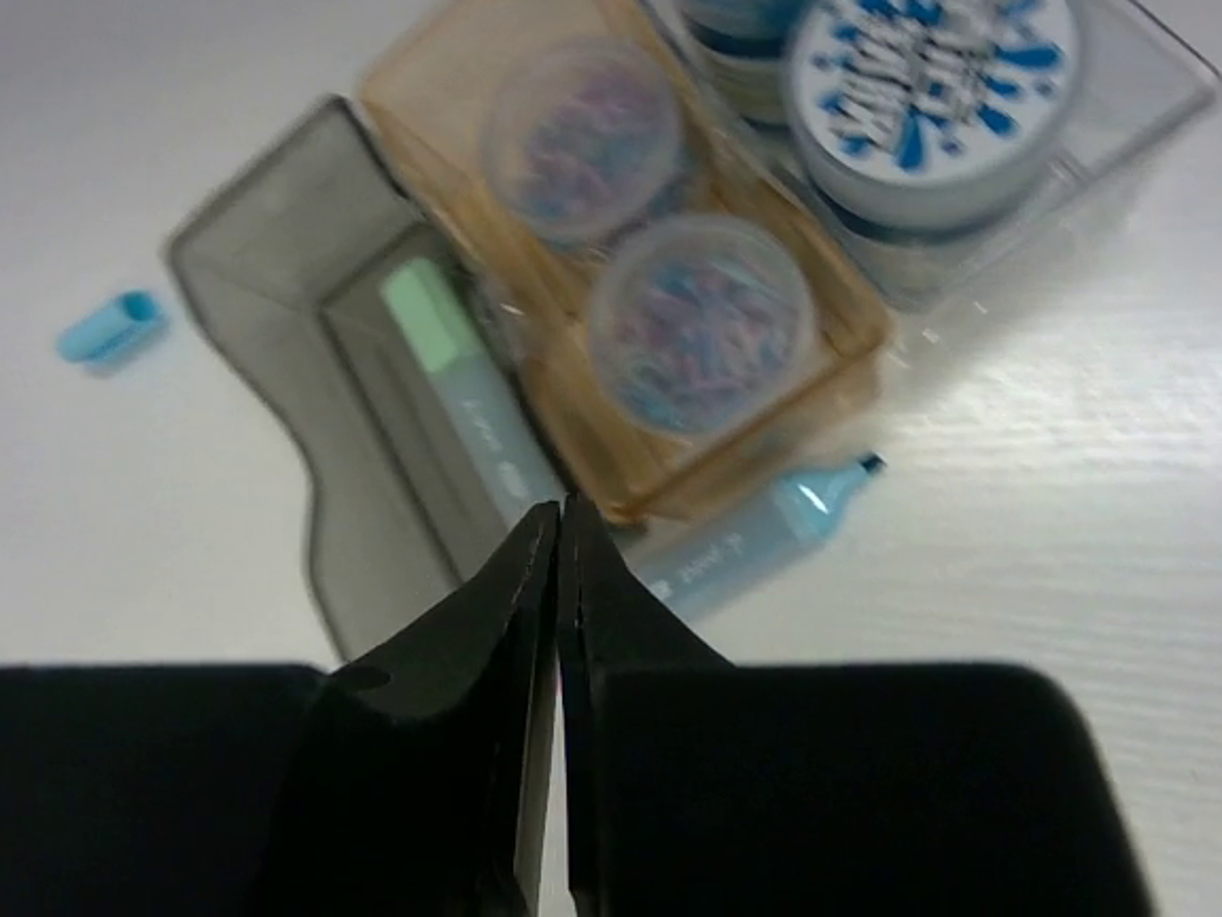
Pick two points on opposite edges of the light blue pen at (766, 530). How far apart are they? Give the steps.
True size ≈ 2.1 cm
Edge pixels: (749, 500), (785, 562)
Size in the image = √((785 − 749)² + (562 − 500)²) = 72 px
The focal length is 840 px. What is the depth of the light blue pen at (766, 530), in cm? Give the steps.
Depth = focal length × true size / size in the image = 840 × 2.1 / 72 = 24.5 cm
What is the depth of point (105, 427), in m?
0.354
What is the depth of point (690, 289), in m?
0.217
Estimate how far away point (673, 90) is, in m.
0.230
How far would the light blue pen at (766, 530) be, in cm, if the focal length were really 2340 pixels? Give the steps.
Depth = focal length × true size / size in the image = 2340 × 2.1 / 72 = 68.2 cm
